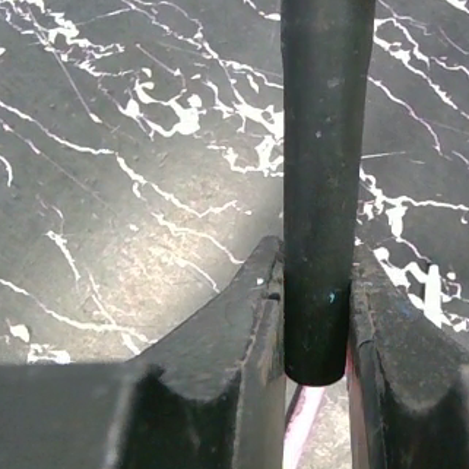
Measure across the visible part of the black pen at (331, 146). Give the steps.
Actual size ≈ 1.3 cm
Endpoints: (284, 143), (360, 149)
Size in pixels = √((360 − 284)² + (149 − 143)²) = 76 px
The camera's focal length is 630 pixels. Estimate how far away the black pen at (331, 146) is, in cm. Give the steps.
Depth = focal length × actual size ÷ size in pixels = 630 × 1.3 ÷ 76 = 10.8 cm
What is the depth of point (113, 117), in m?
0.333
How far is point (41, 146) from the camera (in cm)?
31.7
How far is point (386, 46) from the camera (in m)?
0.402
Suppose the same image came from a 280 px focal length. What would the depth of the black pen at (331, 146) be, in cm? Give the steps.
Depth = focal length × actual size ÷ size in pixels = 280 × 1.3 ÷ 76 = 4.8 cm
